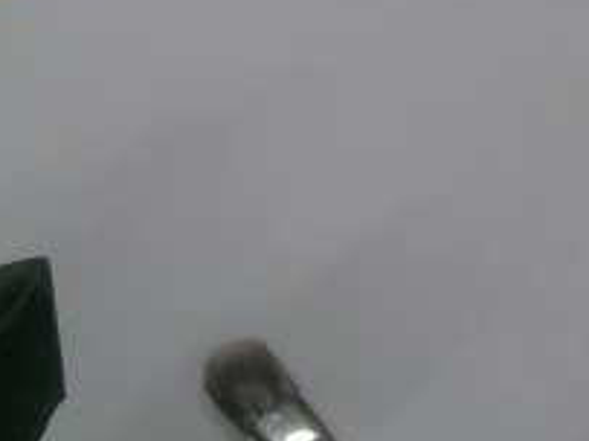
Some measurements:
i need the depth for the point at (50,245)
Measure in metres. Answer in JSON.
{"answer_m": 0.195}
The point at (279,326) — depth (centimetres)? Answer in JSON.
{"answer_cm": 18.4}
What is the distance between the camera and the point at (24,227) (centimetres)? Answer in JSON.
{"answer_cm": 19.8}
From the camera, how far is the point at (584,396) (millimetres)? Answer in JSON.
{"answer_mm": 178}
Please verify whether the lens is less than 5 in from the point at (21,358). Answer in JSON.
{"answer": true}
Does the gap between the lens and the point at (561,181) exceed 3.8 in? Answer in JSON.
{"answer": true}
